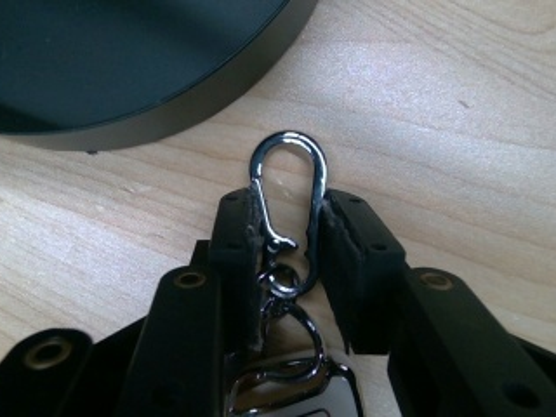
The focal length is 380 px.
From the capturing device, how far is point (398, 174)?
0.363 ft

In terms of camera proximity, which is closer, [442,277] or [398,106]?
[442,277]

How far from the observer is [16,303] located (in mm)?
111

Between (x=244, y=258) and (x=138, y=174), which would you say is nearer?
(x=244, y=258)

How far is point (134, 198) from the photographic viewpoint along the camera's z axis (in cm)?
11.0

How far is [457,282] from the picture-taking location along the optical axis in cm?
7.2

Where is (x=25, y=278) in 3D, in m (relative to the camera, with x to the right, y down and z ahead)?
(-0.077, 0.021, 0.111)

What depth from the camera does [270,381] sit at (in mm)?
87

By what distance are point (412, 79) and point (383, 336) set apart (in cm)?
7.3

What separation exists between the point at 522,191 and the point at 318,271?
66 mm

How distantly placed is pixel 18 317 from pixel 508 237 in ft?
0.484

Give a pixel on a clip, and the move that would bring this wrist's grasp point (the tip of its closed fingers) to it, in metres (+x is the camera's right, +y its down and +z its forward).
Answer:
(289, 186), offset (0.000, -0.013, -0.002)

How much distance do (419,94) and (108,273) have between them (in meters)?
0.105

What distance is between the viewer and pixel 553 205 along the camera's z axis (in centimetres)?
11.1

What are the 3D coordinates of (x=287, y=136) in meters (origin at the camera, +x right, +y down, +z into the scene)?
(0.003, -0.021, 0.109)

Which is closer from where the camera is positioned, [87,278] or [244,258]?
[244,258]

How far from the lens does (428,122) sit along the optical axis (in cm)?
11.1

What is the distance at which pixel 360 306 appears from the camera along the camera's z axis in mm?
75
